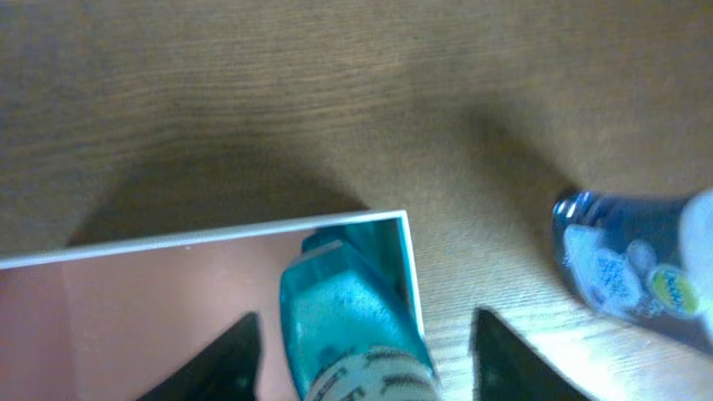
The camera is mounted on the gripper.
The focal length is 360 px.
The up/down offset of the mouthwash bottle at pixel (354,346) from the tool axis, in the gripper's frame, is 2 mm down.
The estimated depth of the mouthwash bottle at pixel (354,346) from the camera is 93 mm.
